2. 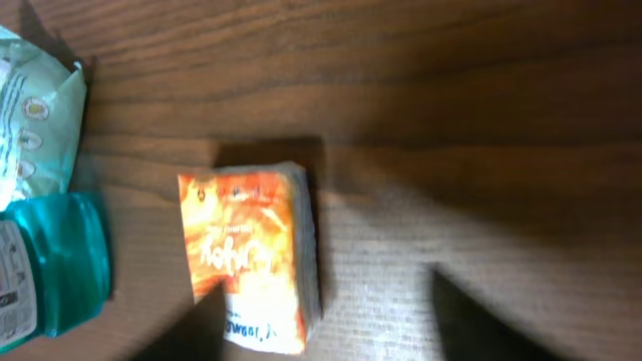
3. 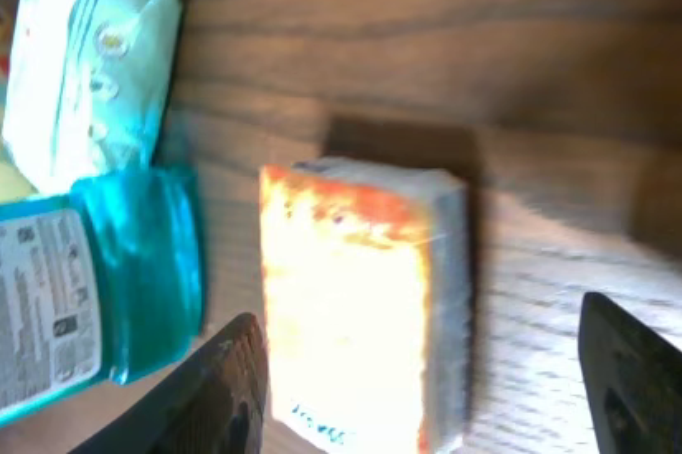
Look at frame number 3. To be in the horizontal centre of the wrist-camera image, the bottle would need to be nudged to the right.
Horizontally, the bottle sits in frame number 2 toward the left.
